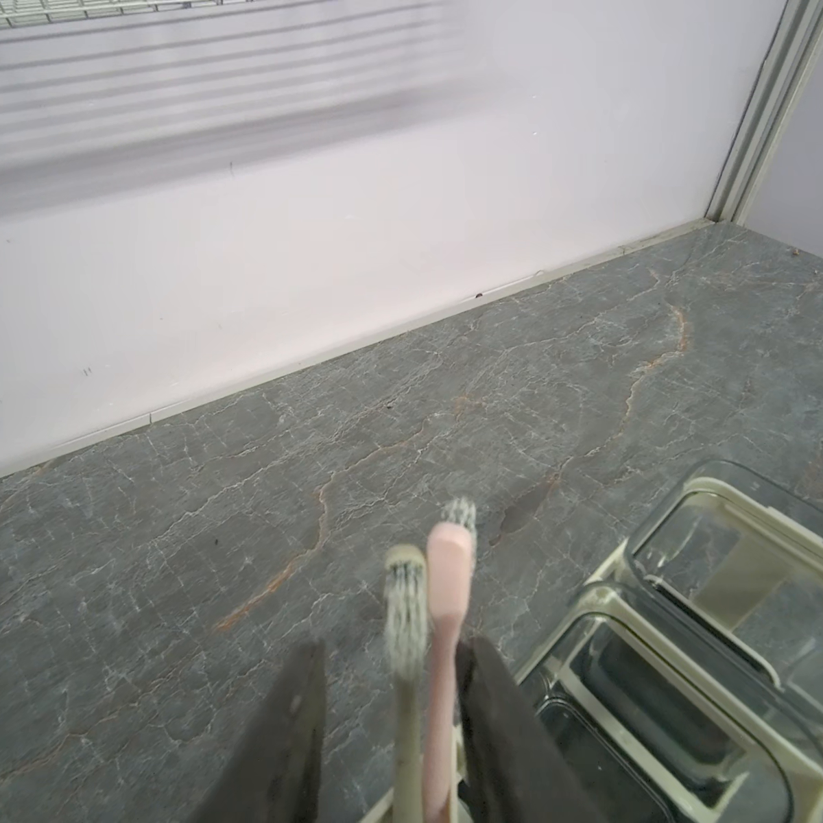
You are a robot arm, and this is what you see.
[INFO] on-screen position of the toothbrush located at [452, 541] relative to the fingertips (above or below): above
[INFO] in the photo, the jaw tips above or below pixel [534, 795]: above
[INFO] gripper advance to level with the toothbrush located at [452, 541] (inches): 0.6
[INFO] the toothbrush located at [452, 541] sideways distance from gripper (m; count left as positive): -0.015
